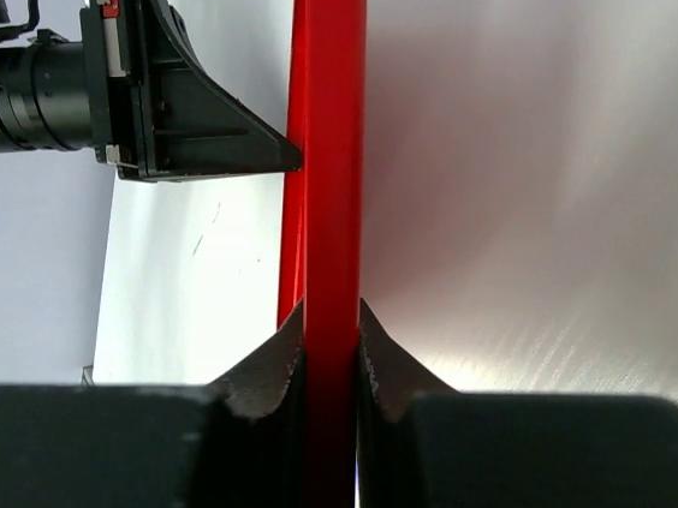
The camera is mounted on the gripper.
Q1. What's the z-distance of the point at [533, 59] from the camera?
[A] 16.8 inches [B] 10.7 inches [C] 6.8 inches [D] 4.4 inches
A1. C

Q2. Estimate how far from the lens the point at [147, 189] is.
[A] 17.8 inches [B] 5.6 inches [C] 10.0 inches
A2. A

Q3. How far from the camera would you say the point at [578, 89] is?
[A] 4.0 inches [B] 16.1 inches [C] 10.2 inches [D] 6.4 inches
A3. D

Q4. Need depth of the point at [653, 247] from the camera.
[A] 1.7 inches [B] 3.1 inches [C] 5.9 inches
A4. C

Q5. Estimate depth: the point at [421, 203].
[A] 5.0 inches [B] 8.5 inches
A5. B

Q6. Is the point at [563, 52] more than 3 inches from where the picture was taken?
[A] Yes [B] No
A6. A

Q7. Please report the distance between the lens and the point at [468, 19].
[A] 7.5 inches [B] 3.9 inches
A7. A

Q8. How far are the point at [421, 203] and the point at [533, 59] from each other?
[A] 1.7 inches [B] 2.9 inches
A8. B

